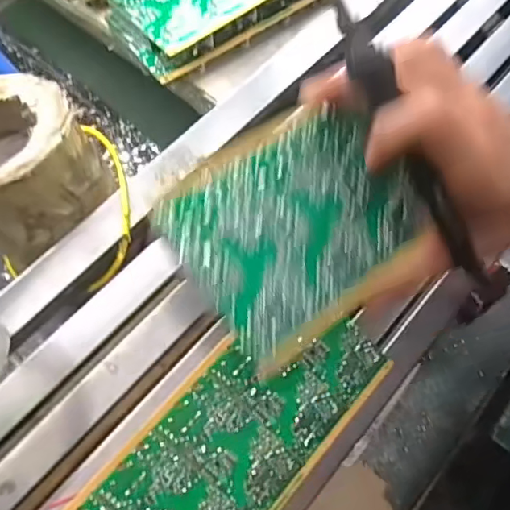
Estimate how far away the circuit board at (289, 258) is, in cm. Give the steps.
Endpoints: (208, 300), (401, 164)
Physical span ≈ 11.7 cm
Span in pixels = √((401 - 208)² + (300 - 164)²) = 236 px
Focal length ≈ 530 px
Distance from the camera = focal length · physical span / span in pixels = 530 · 11.7 / 236 = 26.3 cm
